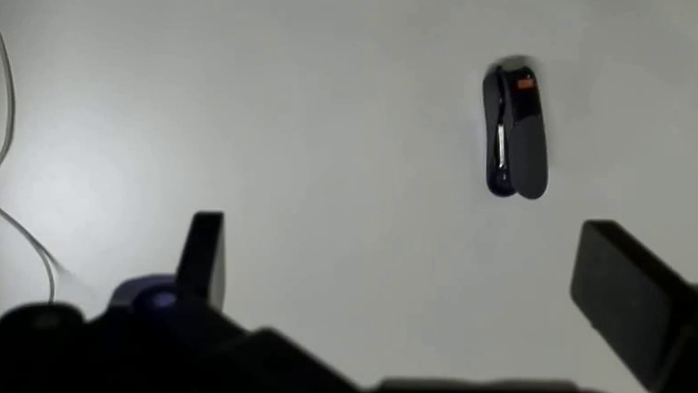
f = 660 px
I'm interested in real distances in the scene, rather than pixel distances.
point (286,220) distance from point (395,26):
21 cm
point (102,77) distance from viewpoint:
57 cm
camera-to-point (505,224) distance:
71 cm
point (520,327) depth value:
74 cm
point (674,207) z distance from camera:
76 cm
